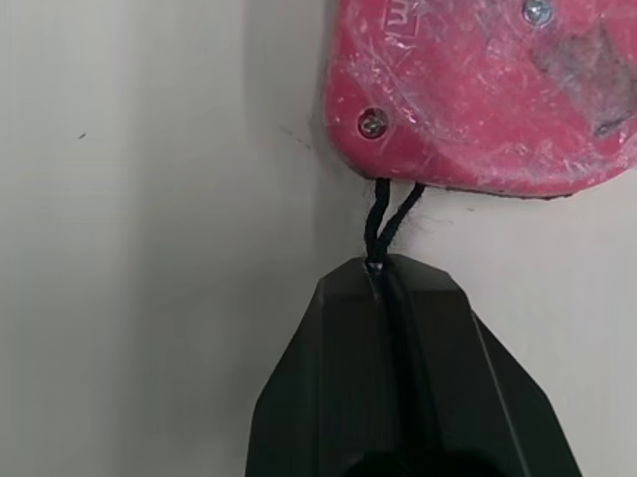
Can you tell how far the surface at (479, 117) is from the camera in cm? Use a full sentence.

The distance between the lens and the surface at (479, 117) is 8.5 centimetres.

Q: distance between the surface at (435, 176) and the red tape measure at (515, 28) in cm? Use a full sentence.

distance from the surface at (435, 176) to the red tape measure at (515, 28) is roughly 2.5 centimetres

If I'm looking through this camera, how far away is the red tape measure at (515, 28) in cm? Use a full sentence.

The z-distance from the camera to the red tape measure at (515, 28) is 8.6 centimetres.

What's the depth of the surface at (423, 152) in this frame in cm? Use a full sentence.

In camera coordinates, the surface at (423, 152) has a depth of 8.4 centimetres.

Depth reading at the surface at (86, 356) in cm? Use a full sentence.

The surface at (86, 356) appears at a camera distance of 10.3 centimetres.

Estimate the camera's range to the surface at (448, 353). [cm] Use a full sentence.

Judging by eye, the surface at (448, 353) is 6.8 centimetres from the camera.

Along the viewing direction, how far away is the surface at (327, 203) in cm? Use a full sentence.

From where the picture was taken, the surface at (327, 203) is about 10.2 centimetres away.

